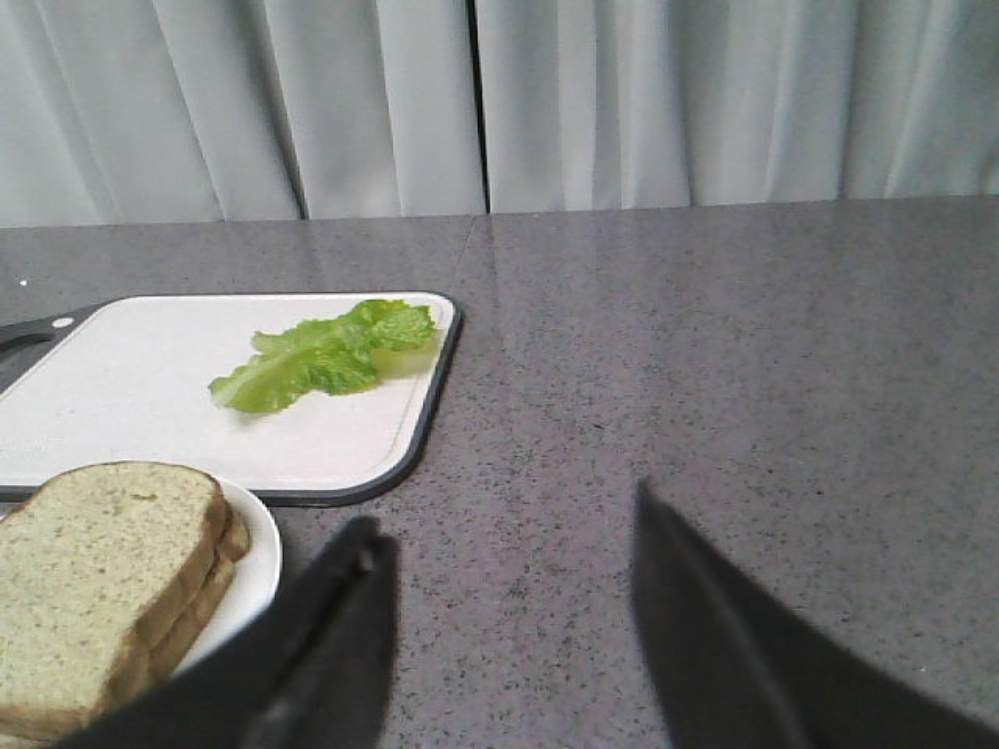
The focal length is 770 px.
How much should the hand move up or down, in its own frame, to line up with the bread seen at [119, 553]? Down 0.135 m
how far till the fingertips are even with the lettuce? Roughly 0.391 m
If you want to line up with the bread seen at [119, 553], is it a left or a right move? Left
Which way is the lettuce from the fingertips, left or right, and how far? Left 0.122 m
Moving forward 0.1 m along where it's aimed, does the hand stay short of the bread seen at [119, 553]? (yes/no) Yes
